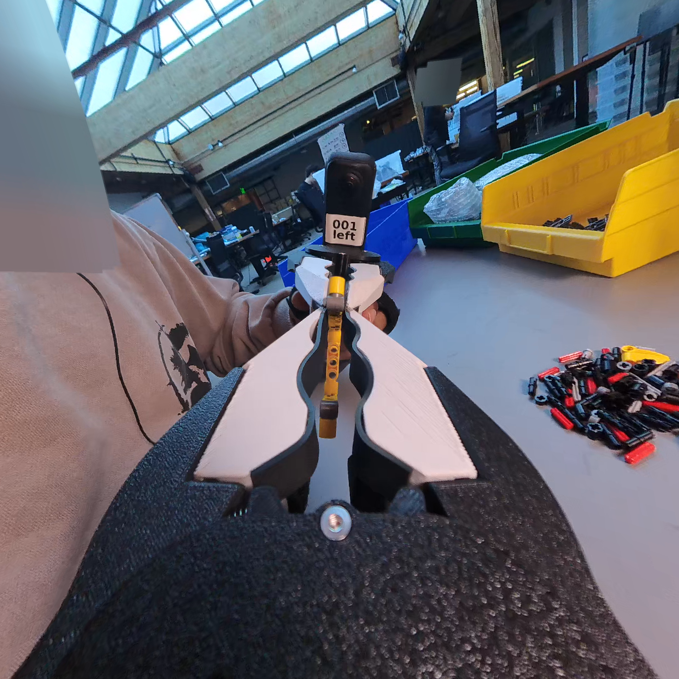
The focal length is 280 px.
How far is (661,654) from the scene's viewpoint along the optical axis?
0.102 m

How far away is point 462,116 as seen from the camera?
10.961 ft

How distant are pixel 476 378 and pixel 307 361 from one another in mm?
202

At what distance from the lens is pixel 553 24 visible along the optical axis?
15.334 ft

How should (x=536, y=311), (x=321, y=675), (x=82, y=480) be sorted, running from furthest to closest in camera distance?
(x=536, y=311) → (x=82, y=480) → (x=321, y=675)

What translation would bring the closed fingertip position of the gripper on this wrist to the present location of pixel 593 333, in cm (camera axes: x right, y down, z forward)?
(21.3, 1.0, 8.7)

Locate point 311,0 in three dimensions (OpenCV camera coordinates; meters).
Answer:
(-0.393, -4.737, 3.981)

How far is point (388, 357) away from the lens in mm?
99

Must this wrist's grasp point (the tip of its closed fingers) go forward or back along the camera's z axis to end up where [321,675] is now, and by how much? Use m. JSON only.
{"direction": "back", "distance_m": 0.116}

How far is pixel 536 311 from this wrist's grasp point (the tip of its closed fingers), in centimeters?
25.0

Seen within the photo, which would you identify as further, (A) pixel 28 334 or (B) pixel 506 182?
(B) pixel 506 182

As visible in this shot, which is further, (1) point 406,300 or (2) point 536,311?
(1) point 406,300

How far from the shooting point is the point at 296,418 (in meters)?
0.077

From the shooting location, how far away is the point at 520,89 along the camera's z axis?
314.6cm

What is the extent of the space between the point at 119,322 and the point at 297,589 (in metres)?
0.288

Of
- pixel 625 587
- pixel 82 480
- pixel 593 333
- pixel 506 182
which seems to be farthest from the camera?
pixel 506 182

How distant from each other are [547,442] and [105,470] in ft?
0.958

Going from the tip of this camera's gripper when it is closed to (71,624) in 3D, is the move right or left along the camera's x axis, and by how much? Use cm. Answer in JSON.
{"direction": "left", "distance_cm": 4.1}

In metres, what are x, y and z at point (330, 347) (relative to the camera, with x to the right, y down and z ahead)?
(-0.004, 0.004, 0.143)

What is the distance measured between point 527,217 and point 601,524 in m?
0.442

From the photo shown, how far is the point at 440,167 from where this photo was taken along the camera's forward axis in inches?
153.04

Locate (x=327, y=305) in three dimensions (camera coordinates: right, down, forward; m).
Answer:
(-0.006, -0.017, 0.140)

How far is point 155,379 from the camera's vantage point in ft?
0.852

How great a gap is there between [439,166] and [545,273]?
4.348 meters

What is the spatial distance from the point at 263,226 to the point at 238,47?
2468 mm

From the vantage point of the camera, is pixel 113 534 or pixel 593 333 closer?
pixel 113 534

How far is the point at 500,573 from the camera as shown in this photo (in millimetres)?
46
